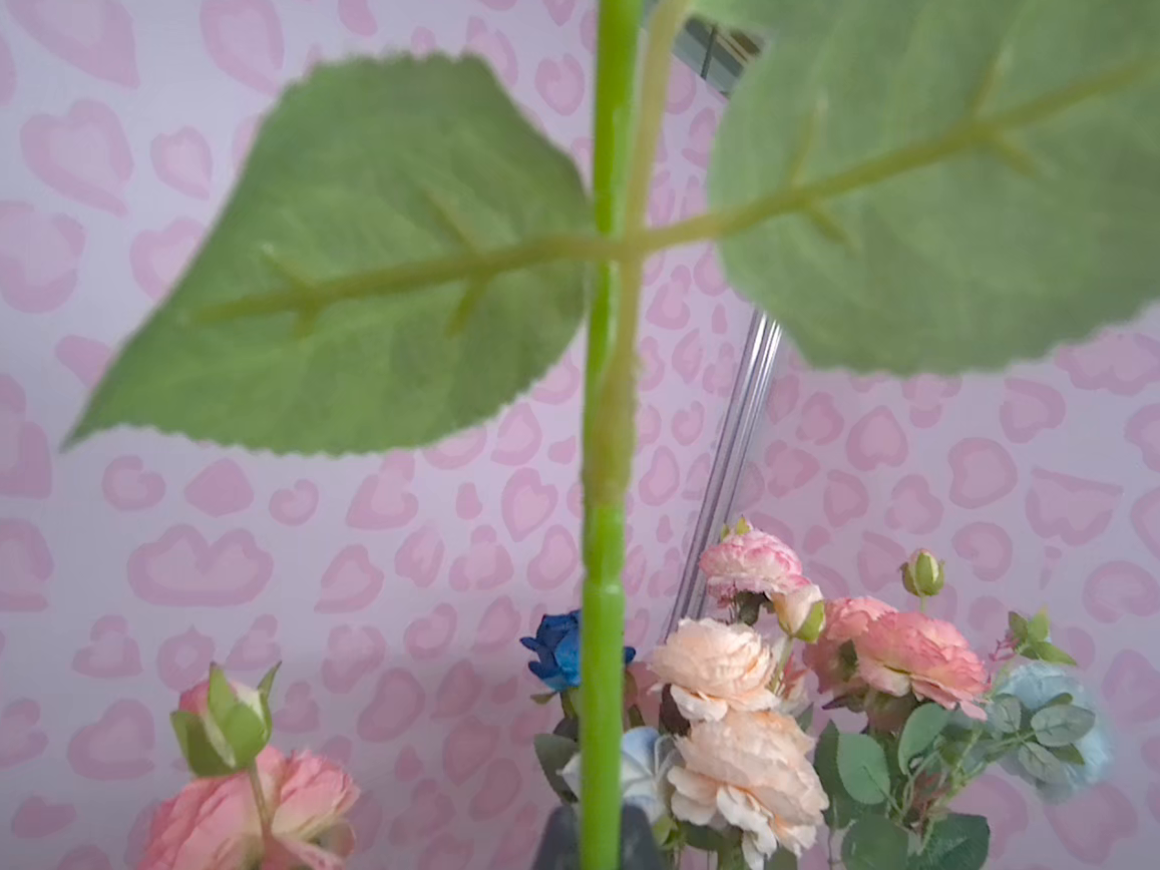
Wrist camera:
What's the distance from my viewpoint to the stem at (x=615, y=37)?
Options: 1.6 centimetres | 0.8 centimetres | 6.6 centimetres | 3.3 centimetres
6.6 centimetres
What's the distance from my viewpoint to the pink flower at (x=915, y=655)?
Options: 39.0 centimetres | 20.3 centimetres | 10.6 centimetres
39.0 centimetres
What's the distance from my viewpoint to the pink bloom at (x=749, y=563)?
Options: 47.3 centimetres | 32.8 centimetres
47.3 centimetres
the pink flower at (x=915, y=655), width
Options: 4.3 centimetres | 8.7 centimetres
4.3 centimetres
